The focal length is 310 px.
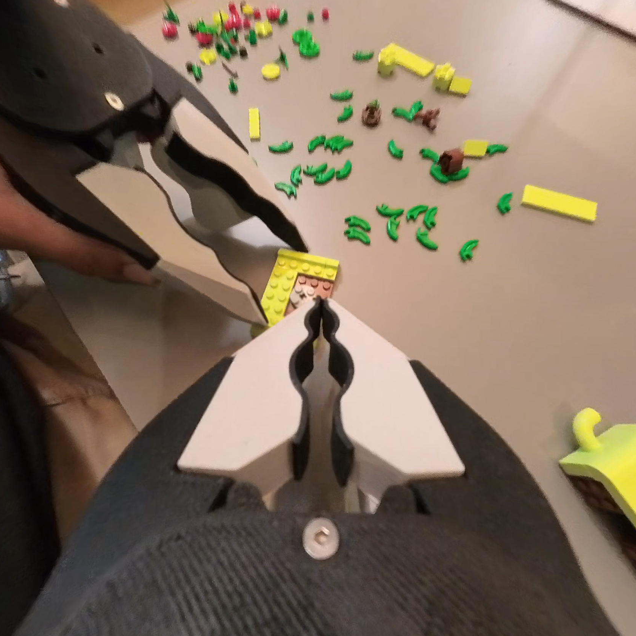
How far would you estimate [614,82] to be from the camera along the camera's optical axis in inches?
10.41

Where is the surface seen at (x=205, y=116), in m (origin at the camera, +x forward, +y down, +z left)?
(0.168, -0.107, 0.060)

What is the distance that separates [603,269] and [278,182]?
0.230m

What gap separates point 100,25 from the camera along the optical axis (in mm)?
137

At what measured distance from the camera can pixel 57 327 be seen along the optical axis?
0.787 ft

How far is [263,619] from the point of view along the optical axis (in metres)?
0.040

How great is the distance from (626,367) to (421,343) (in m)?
0.117

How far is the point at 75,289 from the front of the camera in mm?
205

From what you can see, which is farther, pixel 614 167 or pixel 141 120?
pixel 614 167

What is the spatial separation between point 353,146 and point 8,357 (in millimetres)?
281

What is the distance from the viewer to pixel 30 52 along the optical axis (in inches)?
4.62

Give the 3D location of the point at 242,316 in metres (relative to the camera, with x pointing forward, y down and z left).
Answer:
(0.164, 0.000, 0.040)

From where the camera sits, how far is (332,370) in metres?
0.115

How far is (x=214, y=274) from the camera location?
0.491 ft

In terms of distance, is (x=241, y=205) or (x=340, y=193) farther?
(x=340, y=193)

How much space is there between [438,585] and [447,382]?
142 mm

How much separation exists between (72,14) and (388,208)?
180 mm

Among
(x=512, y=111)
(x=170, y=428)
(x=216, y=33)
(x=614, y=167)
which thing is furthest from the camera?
(x=216, y=33)

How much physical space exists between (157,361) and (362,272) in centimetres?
13.9

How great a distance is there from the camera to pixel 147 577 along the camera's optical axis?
4.5cm

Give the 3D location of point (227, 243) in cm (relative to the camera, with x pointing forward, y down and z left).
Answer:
(21.5, -5.1, 6.3)

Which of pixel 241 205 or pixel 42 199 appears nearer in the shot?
pixel 42 199

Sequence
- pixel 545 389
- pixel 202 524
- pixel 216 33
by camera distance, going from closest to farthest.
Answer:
pixel 202 524 → pixel 545 389 → pixel 216 33
